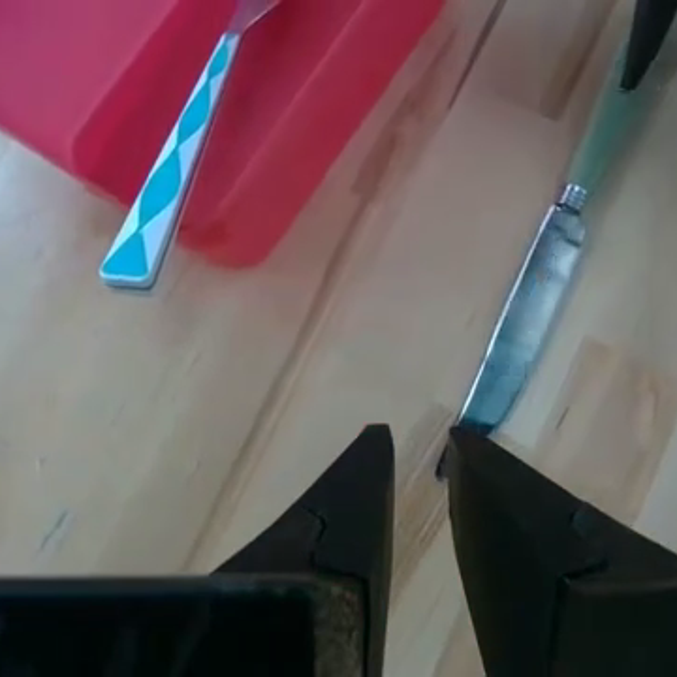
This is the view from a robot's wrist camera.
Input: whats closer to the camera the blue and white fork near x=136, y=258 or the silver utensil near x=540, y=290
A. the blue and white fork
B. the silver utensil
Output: A
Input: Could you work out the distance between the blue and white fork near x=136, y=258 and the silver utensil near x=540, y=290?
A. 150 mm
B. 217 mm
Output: A
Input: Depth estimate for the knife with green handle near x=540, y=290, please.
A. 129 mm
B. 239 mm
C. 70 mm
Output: B
